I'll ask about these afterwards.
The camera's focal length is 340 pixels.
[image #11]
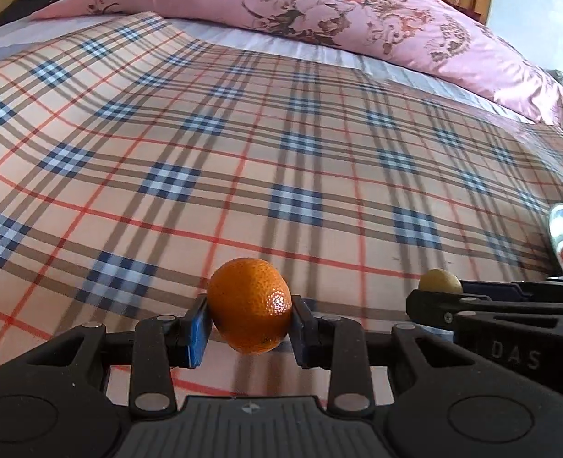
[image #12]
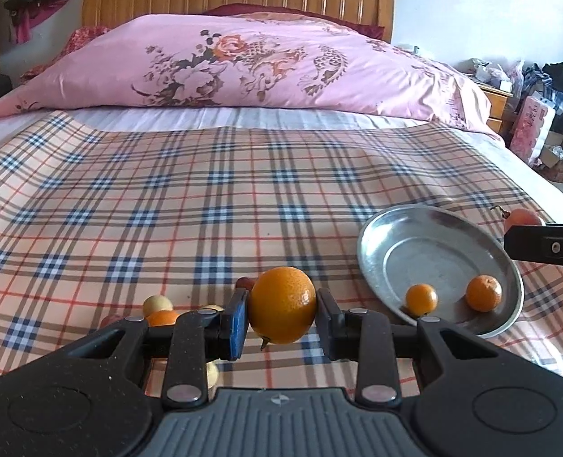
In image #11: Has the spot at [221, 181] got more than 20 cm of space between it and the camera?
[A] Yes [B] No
[A] Yes
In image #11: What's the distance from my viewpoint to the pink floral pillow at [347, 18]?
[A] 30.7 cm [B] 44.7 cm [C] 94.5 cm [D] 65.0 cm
[D] 65.0 cm
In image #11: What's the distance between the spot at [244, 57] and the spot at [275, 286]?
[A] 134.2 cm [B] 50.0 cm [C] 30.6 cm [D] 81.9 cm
[B] 50.0 cm
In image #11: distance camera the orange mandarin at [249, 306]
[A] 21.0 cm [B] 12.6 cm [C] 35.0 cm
[B] 12.6 cm
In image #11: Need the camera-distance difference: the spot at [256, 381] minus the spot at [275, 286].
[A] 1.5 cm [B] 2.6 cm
[B] 2.6 cm
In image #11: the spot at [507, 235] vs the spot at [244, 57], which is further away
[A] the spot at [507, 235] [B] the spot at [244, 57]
[B] the spot at [244, 57]
